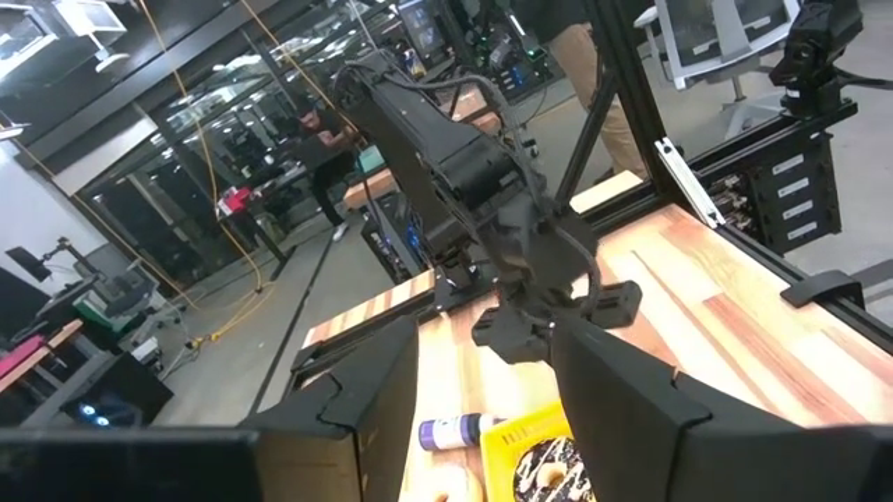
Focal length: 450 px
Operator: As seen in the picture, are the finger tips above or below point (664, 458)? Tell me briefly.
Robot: In the picture, the finger tips are above point (664, 458).
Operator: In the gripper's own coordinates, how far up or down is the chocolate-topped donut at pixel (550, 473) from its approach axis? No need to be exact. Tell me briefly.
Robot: Target offset 25 centimeters down.
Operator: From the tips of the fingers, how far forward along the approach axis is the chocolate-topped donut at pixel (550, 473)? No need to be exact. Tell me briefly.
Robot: 20 centimeters forward.
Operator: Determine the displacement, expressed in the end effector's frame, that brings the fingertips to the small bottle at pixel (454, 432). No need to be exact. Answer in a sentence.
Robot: Move the gripper 1 centimeter left, 31 centimeters down and 32 centimeters forward.
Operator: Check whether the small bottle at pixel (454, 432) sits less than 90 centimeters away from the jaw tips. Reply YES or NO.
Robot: YES.
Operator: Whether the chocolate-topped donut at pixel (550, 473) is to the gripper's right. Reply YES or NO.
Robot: YES.
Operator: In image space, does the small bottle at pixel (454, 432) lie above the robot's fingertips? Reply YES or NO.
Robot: NO.
